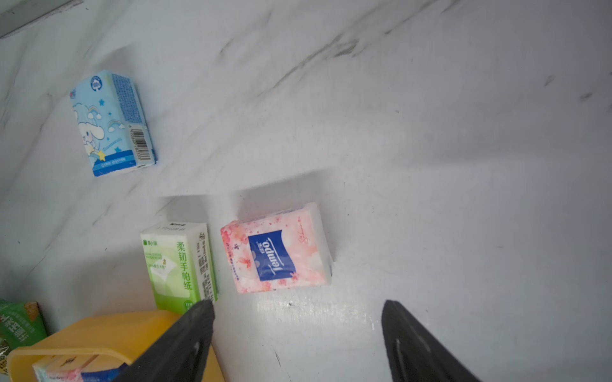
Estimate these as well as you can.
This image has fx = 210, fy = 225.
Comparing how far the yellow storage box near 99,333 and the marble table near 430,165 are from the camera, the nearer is the marble table.
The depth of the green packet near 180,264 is 18 cm.
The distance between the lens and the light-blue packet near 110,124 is 18 cm.
